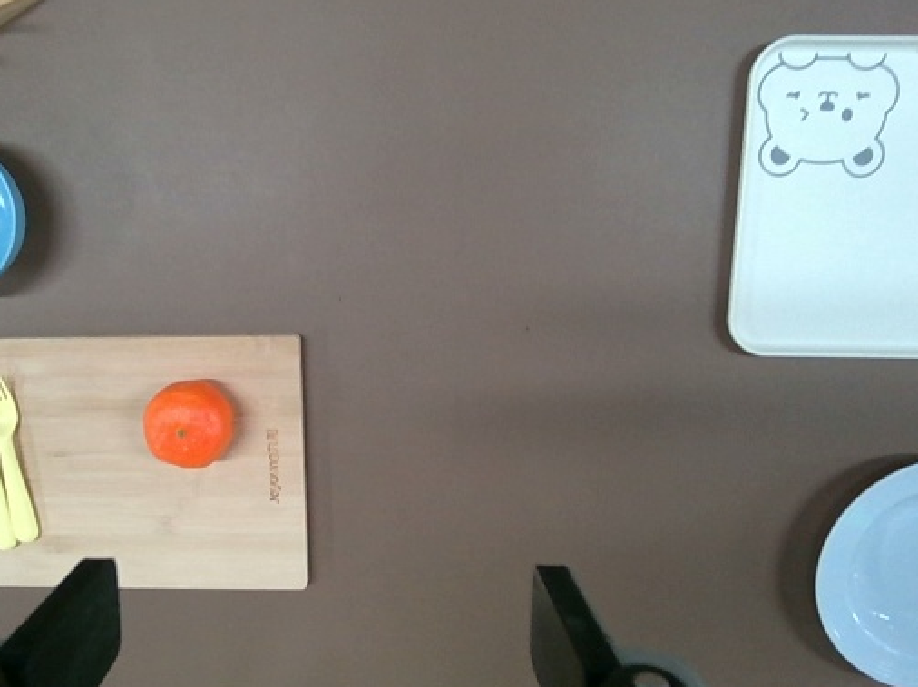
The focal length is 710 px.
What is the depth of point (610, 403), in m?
0.633
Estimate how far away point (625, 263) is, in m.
0.614
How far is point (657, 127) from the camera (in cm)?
59.5
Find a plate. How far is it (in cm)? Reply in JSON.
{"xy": [882, 557], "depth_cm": 63.3}
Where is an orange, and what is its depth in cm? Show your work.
Pixel: (189, 419)
Edges: (144, 423), (233, 423)
Apparent span = 233 − 144 = 89 px
True span ≈ 7.2 cm
Distance = focal length × true span ÷ apparent span = 710 × 7.2 ÷ 89 = 57.4 cm
